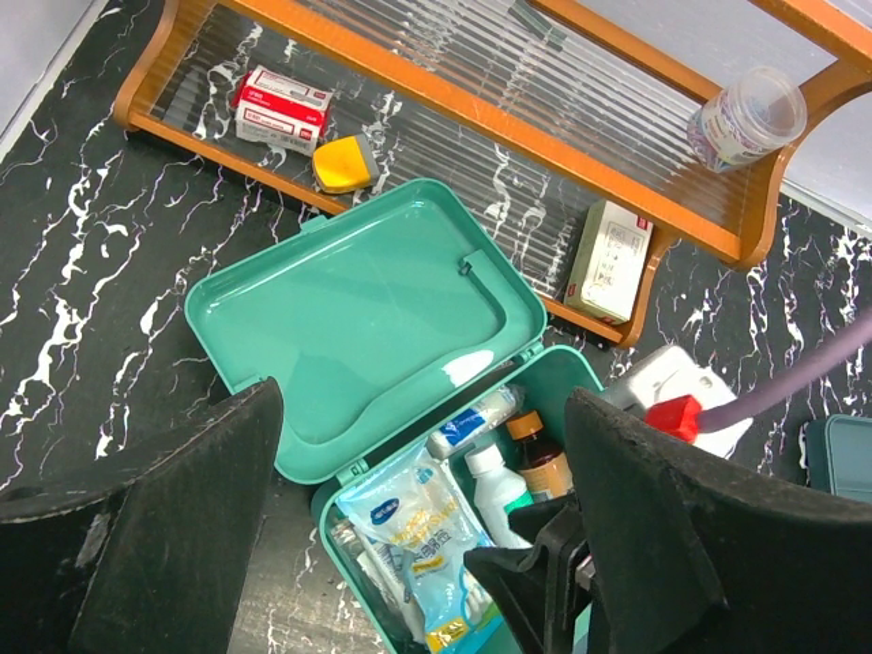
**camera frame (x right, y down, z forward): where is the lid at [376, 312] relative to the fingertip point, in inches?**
[-1.3, -1.3, 9.5]

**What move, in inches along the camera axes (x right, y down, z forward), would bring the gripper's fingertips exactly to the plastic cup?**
[9.2, -6.7, 8.7]

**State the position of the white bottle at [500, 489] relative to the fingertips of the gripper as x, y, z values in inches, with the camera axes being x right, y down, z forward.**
[2.4, 4.3, 10.9]

